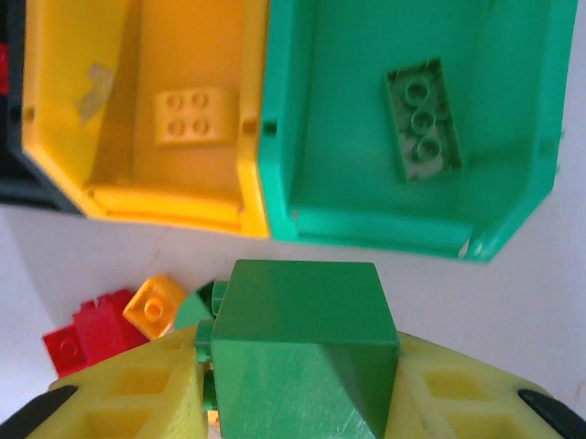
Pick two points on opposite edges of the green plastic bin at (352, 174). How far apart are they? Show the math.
Physical size ≈ 12.0 cm
Edge pixels: (263, 108), (560, 132)
Size in pixels = √((560 − 263)² + (132 − 108)²) = 298 px
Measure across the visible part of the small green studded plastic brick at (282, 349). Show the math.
Physical size ≈ 3.8 cm
Edge pixels: (211, 349), (399, 349)
Size in pixels = 399 − 211 = 188 px
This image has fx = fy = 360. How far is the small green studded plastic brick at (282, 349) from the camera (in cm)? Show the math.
Distance from the camera = focal length × physical size / size in pixels = 360 × 3.8 / 188 = 7.3 cm
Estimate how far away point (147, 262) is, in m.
0.261
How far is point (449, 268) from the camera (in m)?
0.225
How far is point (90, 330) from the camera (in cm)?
23.8
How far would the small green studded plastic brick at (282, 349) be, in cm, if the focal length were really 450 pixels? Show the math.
Distance from the camera = focal length × physical size / size in pixels = 450 × 3.8 / 188 = 9.1 cm
